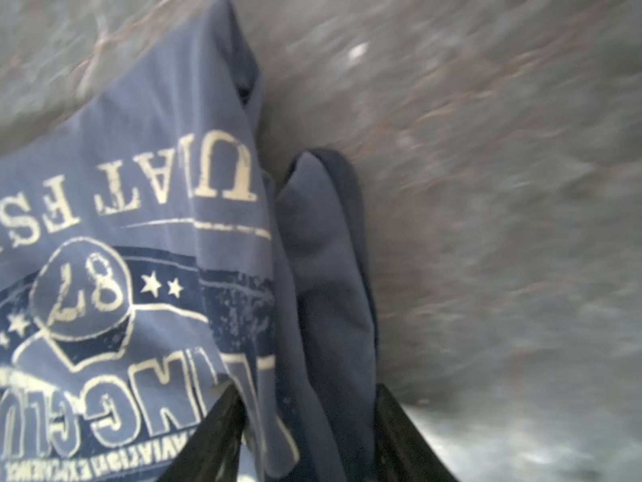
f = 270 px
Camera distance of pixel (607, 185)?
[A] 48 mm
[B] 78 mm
[B] 78 mm
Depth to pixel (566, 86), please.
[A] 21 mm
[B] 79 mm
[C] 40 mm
[B] 79 mm
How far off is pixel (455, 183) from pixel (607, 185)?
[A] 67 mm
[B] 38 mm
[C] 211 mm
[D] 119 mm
[B] 38 mm
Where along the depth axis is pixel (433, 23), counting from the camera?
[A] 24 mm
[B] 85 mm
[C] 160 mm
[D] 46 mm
[B] 85 mm
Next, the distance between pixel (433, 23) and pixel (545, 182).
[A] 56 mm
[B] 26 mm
[A] 56 mm
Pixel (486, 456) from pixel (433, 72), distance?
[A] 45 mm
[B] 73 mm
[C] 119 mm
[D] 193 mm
[C] 119 mm
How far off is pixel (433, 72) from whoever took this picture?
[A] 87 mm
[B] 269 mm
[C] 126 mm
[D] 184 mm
[A] 87 mm
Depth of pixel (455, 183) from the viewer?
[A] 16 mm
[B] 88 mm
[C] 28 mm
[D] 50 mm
[B] 88 mm
